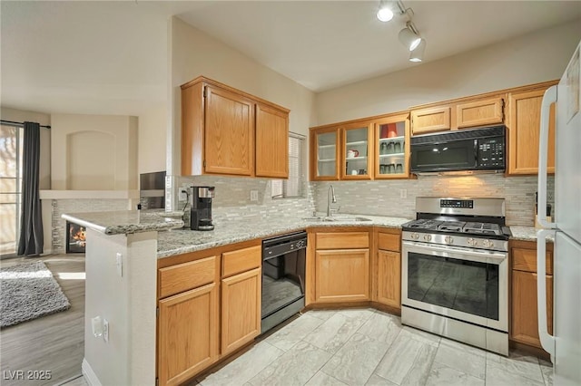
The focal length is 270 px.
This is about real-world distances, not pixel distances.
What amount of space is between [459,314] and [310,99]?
3.08 m

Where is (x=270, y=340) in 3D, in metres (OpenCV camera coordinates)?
(-0.17, 1.22, 2.21)

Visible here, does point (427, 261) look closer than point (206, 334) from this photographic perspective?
No

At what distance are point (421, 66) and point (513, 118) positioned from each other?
1135 mm

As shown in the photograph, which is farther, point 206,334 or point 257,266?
point 257,266

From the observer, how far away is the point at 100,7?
2.15 meters

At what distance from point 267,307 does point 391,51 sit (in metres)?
2.80

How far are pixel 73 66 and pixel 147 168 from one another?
2.33 m

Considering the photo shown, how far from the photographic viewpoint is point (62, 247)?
17.4ft

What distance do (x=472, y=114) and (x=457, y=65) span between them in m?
0.64

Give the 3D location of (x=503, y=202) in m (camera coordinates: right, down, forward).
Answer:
(2.05, 0.09, 2.57)

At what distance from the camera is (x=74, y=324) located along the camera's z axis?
252cm

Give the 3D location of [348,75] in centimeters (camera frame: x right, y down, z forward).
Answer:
(73, -148, 335)

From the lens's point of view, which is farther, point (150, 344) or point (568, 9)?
point (568, 9)

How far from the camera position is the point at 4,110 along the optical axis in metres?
4.79

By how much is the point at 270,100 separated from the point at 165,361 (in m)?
2.72

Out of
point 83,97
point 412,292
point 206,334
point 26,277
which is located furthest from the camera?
point 83,97

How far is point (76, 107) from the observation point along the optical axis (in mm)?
4918

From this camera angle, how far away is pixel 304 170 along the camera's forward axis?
3734 millimetres

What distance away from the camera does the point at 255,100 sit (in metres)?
2.58

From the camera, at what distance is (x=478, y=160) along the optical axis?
2473 millimetres

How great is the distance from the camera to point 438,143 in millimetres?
2682

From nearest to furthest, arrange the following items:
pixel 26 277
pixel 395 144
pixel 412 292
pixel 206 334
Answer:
pixel 206 334
pixel 412 292
pixel 395 144
pixel 26 277
